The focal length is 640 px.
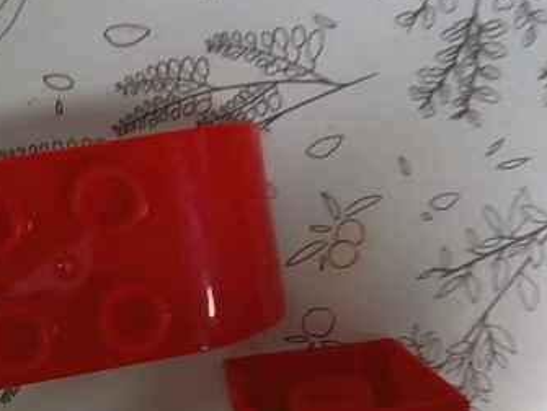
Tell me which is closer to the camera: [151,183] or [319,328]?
[151,183]

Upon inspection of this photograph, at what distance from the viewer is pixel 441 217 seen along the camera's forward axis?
4.50 inches

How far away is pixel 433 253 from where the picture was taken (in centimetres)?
11.4

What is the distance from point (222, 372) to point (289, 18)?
0.061 m

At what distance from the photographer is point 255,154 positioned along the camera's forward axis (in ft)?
0.331

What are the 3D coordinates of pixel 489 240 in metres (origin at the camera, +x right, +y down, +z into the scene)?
(0.039, 0.007, 0.116)

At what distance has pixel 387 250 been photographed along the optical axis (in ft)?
0.371

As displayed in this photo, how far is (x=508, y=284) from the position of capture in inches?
4.60

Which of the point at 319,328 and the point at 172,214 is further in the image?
the point at 319,328

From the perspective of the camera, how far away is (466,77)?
0.113 m

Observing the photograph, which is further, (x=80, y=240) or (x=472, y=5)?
(x=472, y=5)

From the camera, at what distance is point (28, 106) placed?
103 mm

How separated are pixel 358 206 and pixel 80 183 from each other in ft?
0.159

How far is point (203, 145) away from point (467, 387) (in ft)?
0.224

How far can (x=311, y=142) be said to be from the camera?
110mm

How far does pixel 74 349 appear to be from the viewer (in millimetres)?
87

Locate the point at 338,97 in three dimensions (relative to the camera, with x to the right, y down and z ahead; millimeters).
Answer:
(11, -18, 110)

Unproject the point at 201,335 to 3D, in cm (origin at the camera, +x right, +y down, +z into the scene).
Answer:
(-1.0, 1.9, 9.0)

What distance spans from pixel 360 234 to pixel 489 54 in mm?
38

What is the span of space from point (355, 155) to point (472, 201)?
2.3 cm
